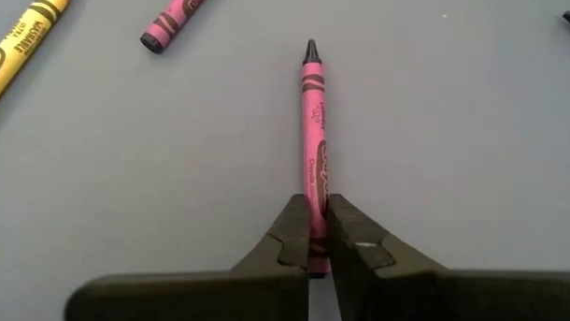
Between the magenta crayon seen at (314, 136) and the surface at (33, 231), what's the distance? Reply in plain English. Around 10.4cm, point to point.
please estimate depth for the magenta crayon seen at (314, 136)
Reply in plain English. Around 11.0cm.
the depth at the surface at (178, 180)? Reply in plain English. It's roughly 11.2cm from the lens.
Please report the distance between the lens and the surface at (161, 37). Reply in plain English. 12.1cm, roughly.
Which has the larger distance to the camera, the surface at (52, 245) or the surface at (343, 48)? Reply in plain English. The surface at (343, 48) lies farther out.
